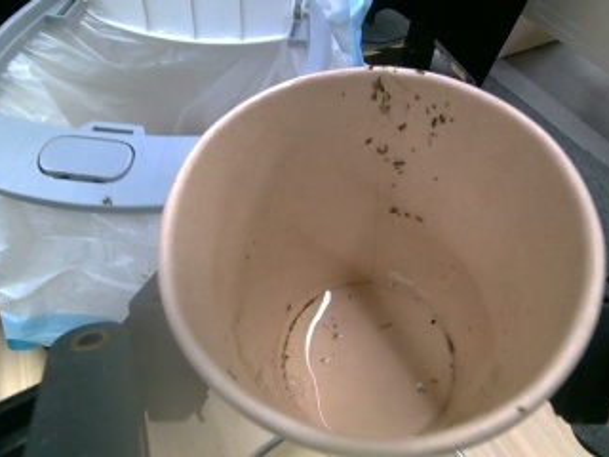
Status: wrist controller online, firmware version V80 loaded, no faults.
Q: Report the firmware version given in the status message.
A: V80
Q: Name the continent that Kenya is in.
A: Africa
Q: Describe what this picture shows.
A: A tan cup with small dark specks stuck to its inside is seen from above, next to a bin with a whitish liner and a grey-blue rim.
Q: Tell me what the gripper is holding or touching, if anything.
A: It seems to be holding a tan cup.
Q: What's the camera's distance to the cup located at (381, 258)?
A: 15.6cm
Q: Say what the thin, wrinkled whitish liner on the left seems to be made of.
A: It seems to be made of thin plastic.
